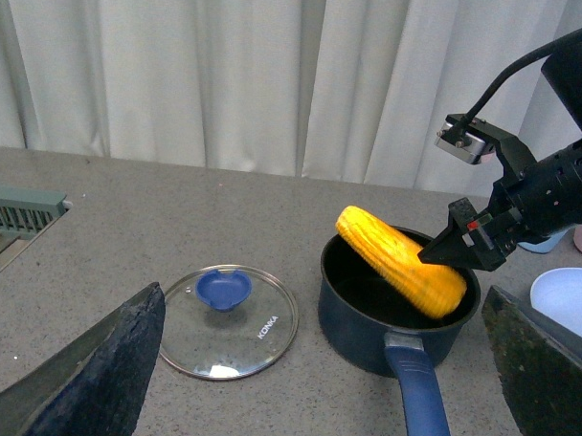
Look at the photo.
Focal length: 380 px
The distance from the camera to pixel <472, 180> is 29.3 in.
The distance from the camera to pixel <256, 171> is 30.5 in.
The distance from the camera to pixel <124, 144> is 30.2 in.
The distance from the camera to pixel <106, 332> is 3.0 in.
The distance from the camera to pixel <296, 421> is 13.7 in.
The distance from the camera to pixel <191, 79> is 27.0 in.
